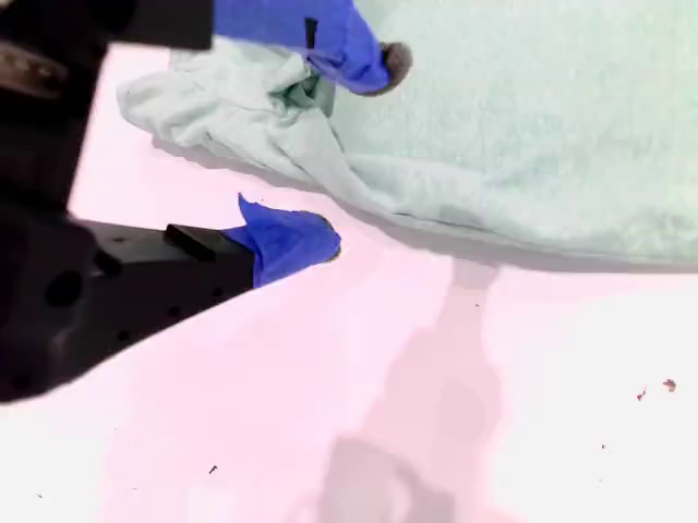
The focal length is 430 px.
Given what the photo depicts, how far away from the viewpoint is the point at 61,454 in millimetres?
256

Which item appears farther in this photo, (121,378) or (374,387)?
(121,378)

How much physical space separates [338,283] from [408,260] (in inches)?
1.27

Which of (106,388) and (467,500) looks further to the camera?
(106,388)

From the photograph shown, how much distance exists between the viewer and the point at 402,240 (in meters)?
0.168

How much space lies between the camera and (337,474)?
0.152 metres

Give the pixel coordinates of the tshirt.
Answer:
(524, 131)

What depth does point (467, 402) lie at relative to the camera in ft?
0.444

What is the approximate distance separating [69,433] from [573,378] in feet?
0.920

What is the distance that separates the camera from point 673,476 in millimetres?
103

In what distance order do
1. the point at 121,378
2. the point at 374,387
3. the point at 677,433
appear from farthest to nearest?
the point at 121,378 > the point at 374,387 > the point at 677,433

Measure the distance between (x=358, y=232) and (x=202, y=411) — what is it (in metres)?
0.111

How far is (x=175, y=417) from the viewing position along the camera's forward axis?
0.210 metres

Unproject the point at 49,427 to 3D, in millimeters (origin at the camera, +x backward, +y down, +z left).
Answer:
(-273, 103, 194)

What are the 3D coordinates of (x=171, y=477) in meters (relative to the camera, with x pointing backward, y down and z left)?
(-0.198, 0.098, 0.084)

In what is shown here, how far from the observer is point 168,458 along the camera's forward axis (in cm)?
20.3

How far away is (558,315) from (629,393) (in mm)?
27

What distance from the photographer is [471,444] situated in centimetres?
13.0
